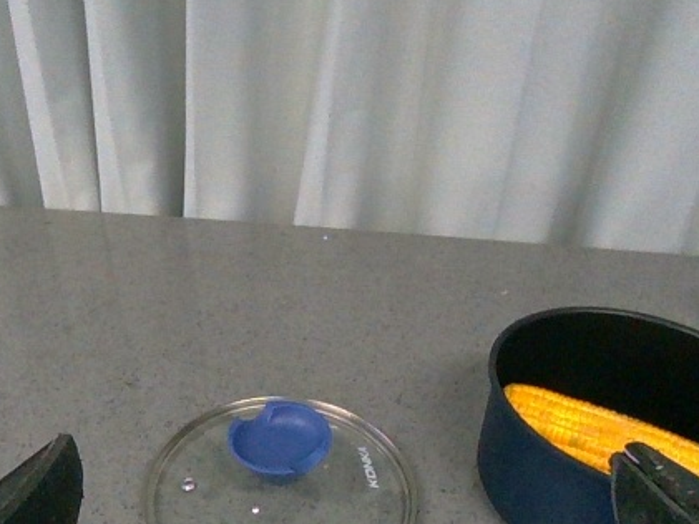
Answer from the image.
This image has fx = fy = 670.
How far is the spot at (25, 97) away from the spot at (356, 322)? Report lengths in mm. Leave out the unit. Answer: 417
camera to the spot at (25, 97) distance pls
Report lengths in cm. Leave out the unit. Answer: 67.1
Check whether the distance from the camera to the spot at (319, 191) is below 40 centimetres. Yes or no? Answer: no
